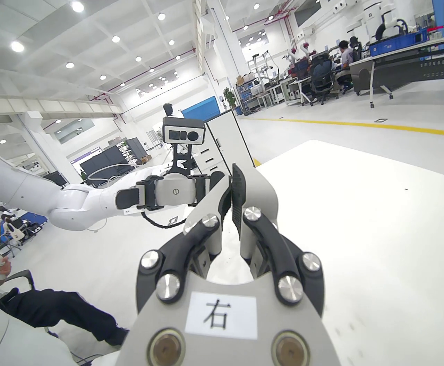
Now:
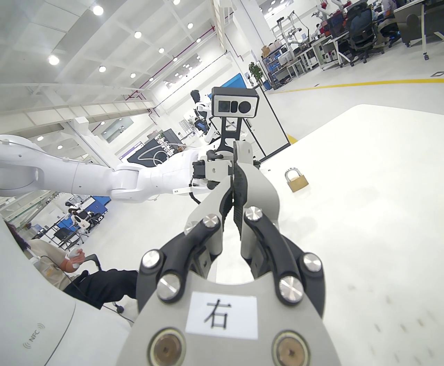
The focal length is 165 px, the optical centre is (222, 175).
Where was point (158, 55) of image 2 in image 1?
[134, 63]
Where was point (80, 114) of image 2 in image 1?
[34, 108]
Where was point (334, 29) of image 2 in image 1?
[299, 73]
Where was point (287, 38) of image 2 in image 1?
[260, 73]
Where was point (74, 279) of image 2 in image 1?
[2, 297]
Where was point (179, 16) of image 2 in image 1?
[162, 31]
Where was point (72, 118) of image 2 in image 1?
[24, 111]
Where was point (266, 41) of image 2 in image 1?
[242, 72]
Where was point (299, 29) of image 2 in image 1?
[271, 67]
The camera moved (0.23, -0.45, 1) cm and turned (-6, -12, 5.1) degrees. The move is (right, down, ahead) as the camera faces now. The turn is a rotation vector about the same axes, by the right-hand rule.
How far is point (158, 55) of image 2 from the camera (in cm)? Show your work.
Match in image 1: (134, 63)
Lens distortion: too large to triangulate
Estimated depth ≈ 527.5 cm
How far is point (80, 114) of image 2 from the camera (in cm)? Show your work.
Match in image 1: (34, 108)
Lens distortion: too large to triangulate
Estimated depth ≈ 438.2 cm
